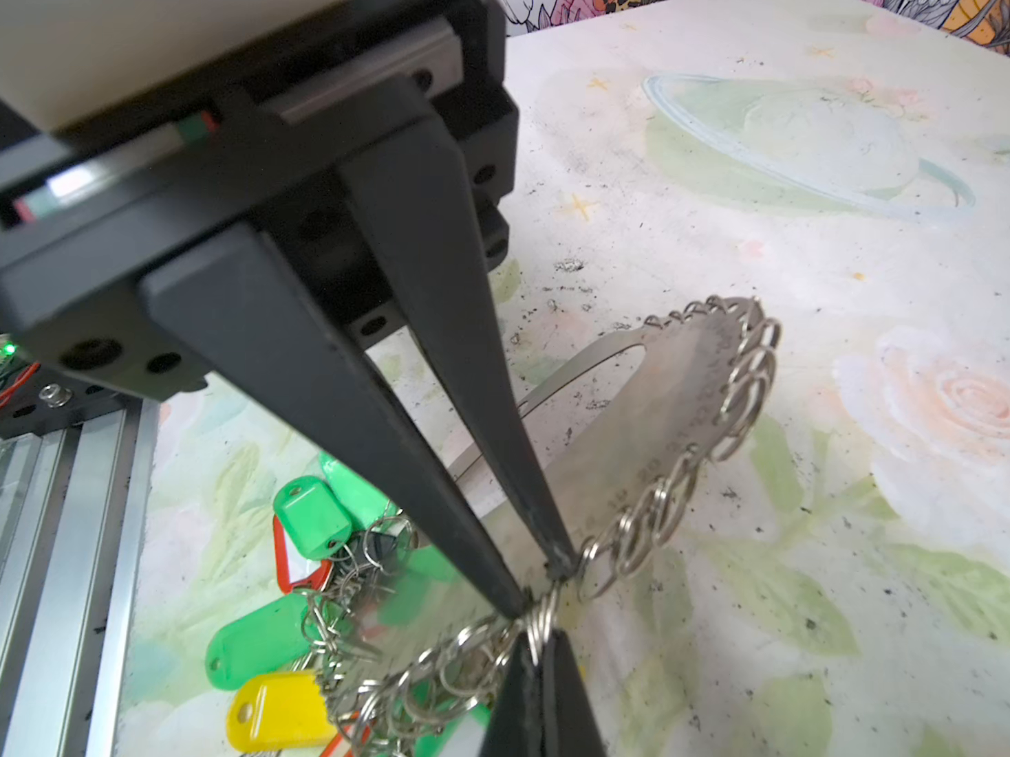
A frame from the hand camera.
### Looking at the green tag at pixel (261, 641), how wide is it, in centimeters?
I'd put it at 2.3 cm.

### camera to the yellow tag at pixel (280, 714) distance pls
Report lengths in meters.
About 0.157 m.

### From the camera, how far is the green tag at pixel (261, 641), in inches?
6.7 in.

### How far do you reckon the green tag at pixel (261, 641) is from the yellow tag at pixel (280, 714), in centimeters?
Best guess: 2.5 cm.

